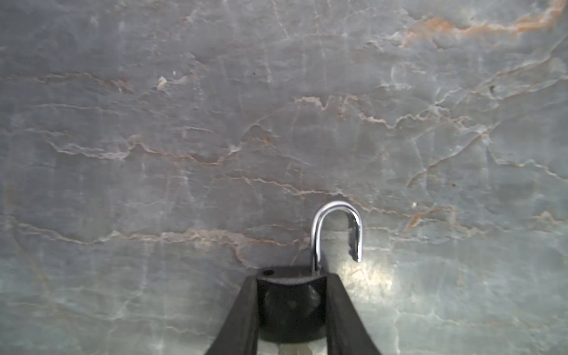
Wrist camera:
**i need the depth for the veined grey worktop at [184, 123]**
9.4 centimeters.

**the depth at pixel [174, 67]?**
9.3 centimeters.

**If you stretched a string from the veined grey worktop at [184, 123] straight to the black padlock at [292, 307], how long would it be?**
9.1 centimeters.

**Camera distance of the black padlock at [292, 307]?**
8.2 centimeters.

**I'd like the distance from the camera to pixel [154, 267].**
9.8 centimeters.

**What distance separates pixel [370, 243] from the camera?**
10.1 centimeters.

